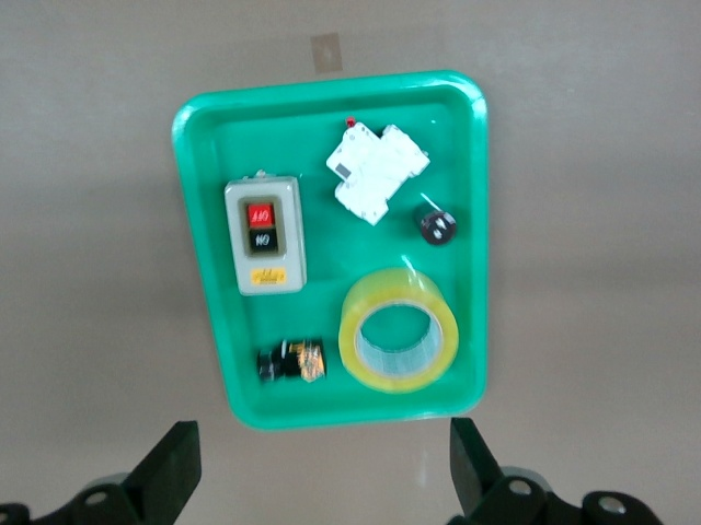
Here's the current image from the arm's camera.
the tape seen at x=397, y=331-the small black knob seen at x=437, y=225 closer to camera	small black knob
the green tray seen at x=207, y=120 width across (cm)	26.3
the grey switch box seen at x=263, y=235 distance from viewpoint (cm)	35.4
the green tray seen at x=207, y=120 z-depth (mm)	360
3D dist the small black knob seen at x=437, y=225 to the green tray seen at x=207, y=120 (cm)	21.5
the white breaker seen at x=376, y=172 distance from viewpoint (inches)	14.1
